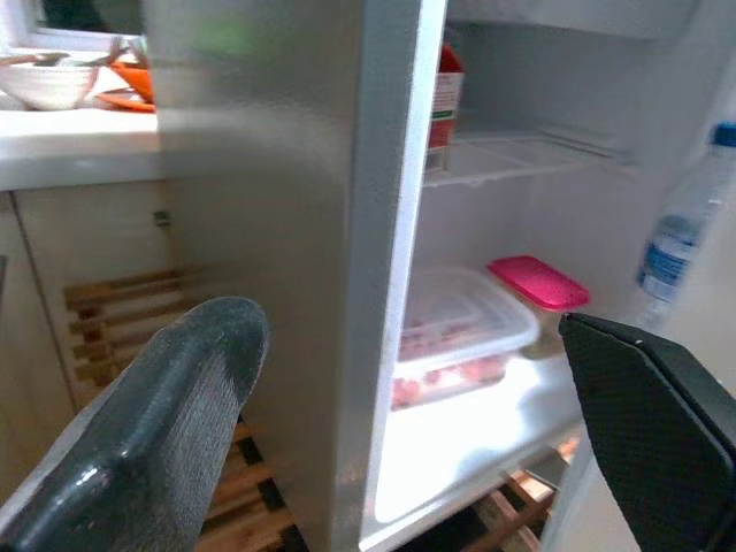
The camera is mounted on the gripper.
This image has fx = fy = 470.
The camera sees the pink-lidded box @ (538, 283) at a depth of forty-seven centimetres.
Looking through the camera, pixel (480, 490) is about thirty-six centimetres away.
The straight-line distance between the pink-lidded box @ (538, 283) and pixel (638, 162) is fifteen centimetres.
In the real scene, pixel (704, 450) and pixel (240, 461) are separated by thirty-eight centimetres, point to point.
